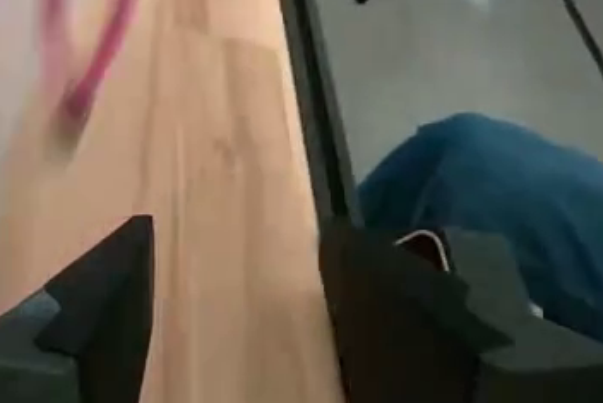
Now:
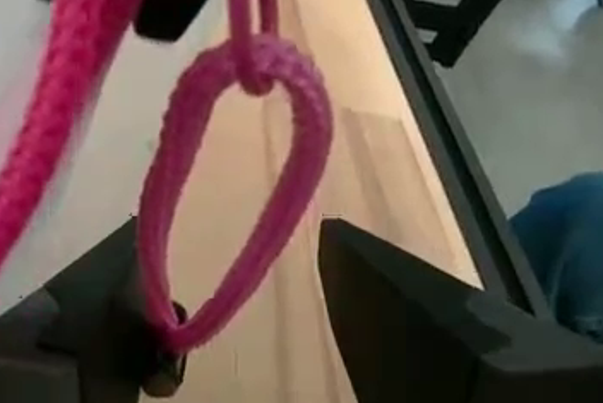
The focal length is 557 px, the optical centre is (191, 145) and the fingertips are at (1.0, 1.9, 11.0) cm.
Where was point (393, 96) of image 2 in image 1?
[273, 29]
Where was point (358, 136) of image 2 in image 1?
[236, 61]
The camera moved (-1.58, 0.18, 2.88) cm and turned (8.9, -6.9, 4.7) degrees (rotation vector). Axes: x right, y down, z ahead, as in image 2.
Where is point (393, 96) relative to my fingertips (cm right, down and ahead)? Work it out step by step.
In image 1: (273, 29)
Lens distortion: small
Without the rotation = (273, 29) rotated by (-8.9, 6.9, -4.7) degrees = (334, 106)
Shift in x = 334 − 393 = -59 px
Pixels from centre = 334 − 191 = 143 px
Depth = (focal length × move right − pixels from centre × move ahead) ÷ shift = (557 × (-1.58) − 143 × 2.88) ÷ (-59) = (-880.06 − 411.84) ÷ (-59) = -1291.9 ÷ (-59) = 21.9 cm
Right of the camera = (x − centre x) × depth ÷ focal length = (393 − 191) × 21.9 ÷ 557 = 7.9 cm
Down from the camera = (y − centre y) × depth ÷ focal length = (96 − 145) × 21.9 ÷ 557 = -1.9 cm
Offset = (right, down, depth) − fingertips = (7.9, -1.9, 21.9) − (1.0, 1.9, 11.0) = (6.9, -3.8, 10.9) cm
Would closing now pinch that exact spot? no
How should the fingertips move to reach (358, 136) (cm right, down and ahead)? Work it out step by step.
In image 1: (236, 61)
Lens distortion: small
Without the rotation = (236, 61) rotated by (-8.9, 6.9, -4.7) degrees = (300, 141)
Shift in x = 300 − 358 = -58 px
Pixels from centre = 300 − 191 = 109 px
Depth = (focal length × move right − pixels from centre × move ahead) ÷ shift = (557 × (-1.58) − 109 × 2.88) ÷ (-58) = (-880.06 − 313.92) ÷ (-58) = -1193.98 ÷ (-58) = 20.6 cm
Right of the camera = (x − centre x) × depth ÷ focal length = (358 − 191) × 20.6 ÷ 557 = 6.2 cm
Down from the camera = (y − centre y) × depth ÷ focal length = (136 − 145) × 20.6 ÷ 557 = -0.3 cm
Offset = (right, down, depth) − fingertips = (6.2, -0.3, 20.6) − (1.0, 1.9, 11.0) = (5.2, -2.2, 9.6) cm
Would closing now pinch that exact spot? no
